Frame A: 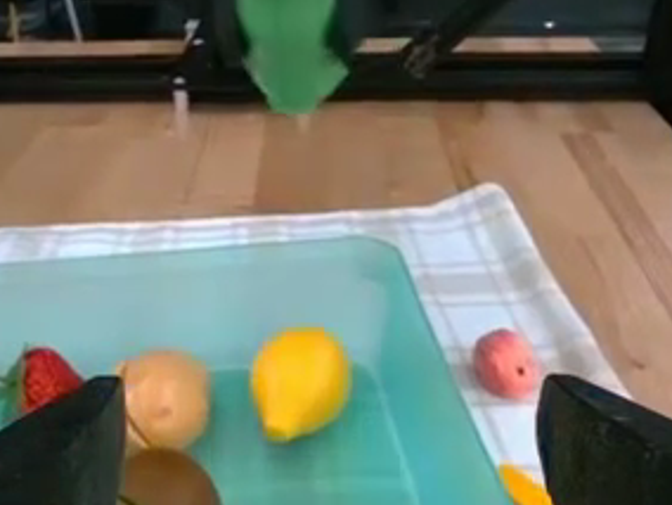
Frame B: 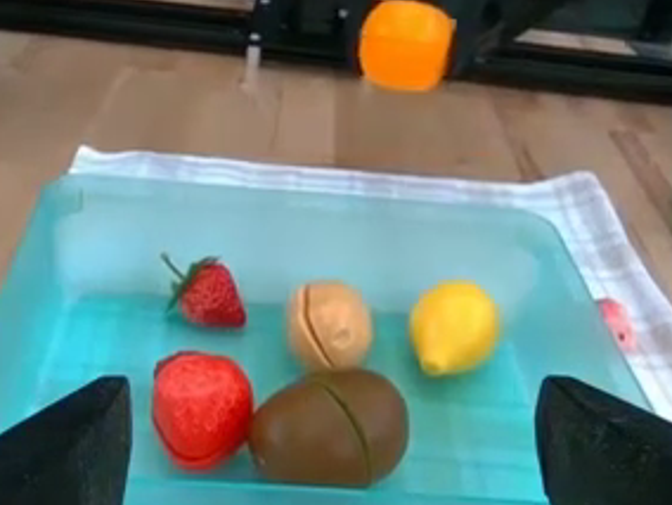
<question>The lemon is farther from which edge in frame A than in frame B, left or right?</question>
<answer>Right</answer>
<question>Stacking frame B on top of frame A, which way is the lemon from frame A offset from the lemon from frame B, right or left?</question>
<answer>Left</answer>
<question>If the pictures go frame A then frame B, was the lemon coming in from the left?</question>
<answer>Yes</answer>
